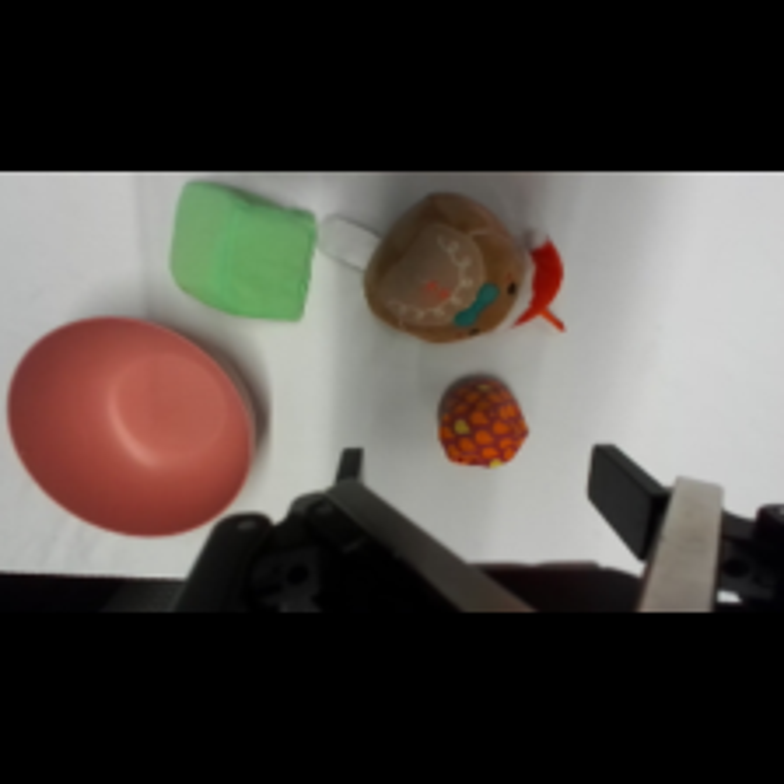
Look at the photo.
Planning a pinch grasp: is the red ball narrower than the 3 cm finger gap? No.
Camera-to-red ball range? Approximately 31.6 cm.
